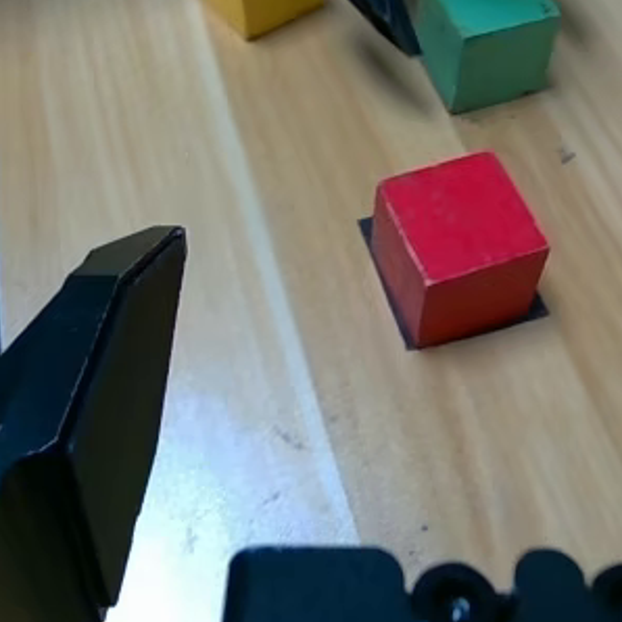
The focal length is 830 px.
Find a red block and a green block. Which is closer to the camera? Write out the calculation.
Red block: at (460, 249), depth ≈ 23.7 cm
Green block: at (489, 21), depth ≈ 29.6 cm
Compare the depths: 23.7 < 29.6
Closer: red block
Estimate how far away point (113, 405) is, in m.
0.093
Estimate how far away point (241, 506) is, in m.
0.230
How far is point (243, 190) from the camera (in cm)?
29.5
